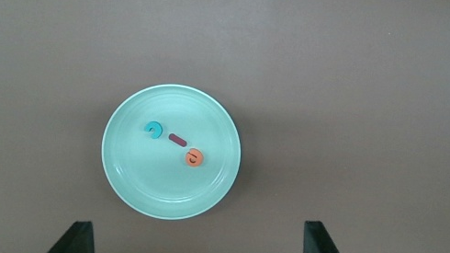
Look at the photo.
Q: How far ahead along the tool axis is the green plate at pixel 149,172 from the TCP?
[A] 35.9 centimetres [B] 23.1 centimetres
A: [A]
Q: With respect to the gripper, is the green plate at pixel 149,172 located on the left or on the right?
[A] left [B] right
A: [A]
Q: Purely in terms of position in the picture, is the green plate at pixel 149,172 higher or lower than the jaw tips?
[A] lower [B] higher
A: [B]
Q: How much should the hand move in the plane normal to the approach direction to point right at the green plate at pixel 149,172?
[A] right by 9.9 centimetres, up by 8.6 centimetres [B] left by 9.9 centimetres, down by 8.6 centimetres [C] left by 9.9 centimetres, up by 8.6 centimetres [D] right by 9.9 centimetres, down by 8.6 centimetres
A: [B]
